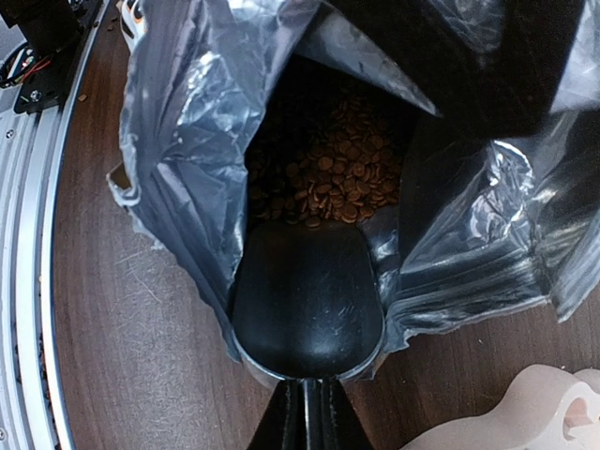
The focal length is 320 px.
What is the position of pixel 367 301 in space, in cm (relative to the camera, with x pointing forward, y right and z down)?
(11.8, 2.4, 3.0)

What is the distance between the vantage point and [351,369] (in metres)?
0.096

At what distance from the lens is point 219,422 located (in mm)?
173

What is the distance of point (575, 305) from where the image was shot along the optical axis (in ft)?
0.208

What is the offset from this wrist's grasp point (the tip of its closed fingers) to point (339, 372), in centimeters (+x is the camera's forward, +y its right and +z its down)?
(0.3, 1.0, -0.6)

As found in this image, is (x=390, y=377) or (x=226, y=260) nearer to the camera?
(x=226, y=260)

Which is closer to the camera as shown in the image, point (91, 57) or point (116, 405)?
point (116, 405)

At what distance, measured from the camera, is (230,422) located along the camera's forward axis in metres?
0.174

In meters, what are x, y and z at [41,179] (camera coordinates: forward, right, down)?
(0.209, -0.229, -0.038)

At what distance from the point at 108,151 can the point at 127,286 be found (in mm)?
116

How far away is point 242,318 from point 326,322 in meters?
0.030

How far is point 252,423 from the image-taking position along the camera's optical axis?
175mm

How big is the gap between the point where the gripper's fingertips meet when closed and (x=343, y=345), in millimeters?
20

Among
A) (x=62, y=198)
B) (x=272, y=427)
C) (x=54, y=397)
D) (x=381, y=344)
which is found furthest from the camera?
(x=62, y=198)

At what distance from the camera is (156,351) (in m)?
0.183

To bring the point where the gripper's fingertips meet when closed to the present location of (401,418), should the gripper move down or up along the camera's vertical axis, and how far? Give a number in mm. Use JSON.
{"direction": "down", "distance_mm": 81}

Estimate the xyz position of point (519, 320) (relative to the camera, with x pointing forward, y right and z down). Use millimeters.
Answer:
(218, 182, 82)

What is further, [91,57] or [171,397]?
[91,57]

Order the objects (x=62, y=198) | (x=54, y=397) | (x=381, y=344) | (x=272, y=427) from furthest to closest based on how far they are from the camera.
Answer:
(x=62, y=198) → (x=54, y=397) → (x=381, y=344) → (x=272, y=427)

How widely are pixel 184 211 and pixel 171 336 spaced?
13.9 centimetres

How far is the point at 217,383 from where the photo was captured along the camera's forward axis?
0.182 m

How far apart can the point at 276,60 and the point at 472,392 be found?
250 mm

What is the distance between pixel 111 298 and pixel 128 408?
7.8 centimetres

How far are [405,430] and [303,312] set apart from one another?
0.496 ft

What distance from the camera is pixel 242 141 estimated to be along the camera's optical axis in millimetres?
81

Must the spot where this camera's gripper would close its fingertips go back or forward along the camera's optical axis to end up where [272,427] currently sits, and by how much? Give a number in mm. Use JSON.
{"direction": "back", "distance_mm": 28}

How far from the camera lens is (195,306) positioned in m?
0.197
